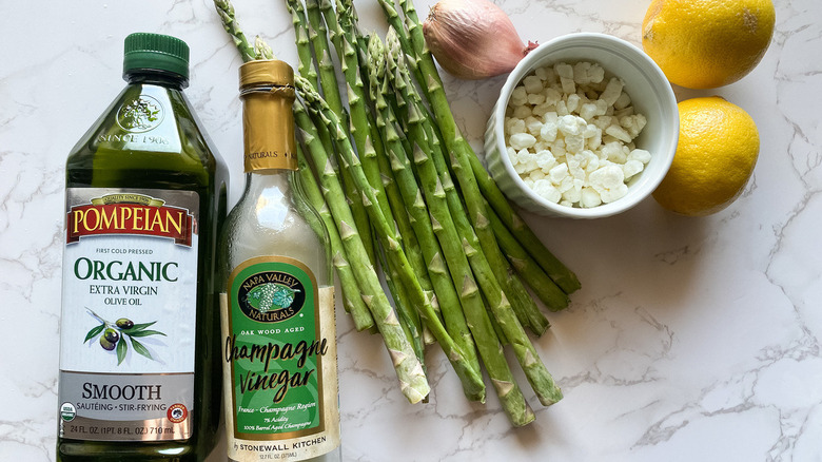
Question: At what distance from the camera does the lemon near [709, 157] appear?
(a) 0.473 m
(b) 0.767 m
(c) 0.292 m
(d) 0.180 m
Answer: a

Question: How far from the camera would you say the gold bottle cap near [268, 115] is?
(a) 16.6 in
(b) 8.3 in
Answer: a

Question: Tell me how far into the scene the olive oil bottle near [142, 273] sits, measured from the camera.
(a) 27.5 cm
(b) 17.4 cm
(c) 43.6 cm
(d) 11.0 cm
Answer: c

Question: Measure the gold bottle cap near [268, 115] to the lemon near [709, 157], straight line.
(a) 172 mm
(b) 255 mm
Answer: b

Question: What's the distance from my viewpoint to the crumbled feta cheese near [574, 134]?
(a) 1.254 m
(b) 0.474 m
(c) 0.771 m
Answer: b

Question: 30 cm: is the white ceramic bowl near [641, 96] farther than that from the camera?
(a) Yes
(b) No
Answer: a

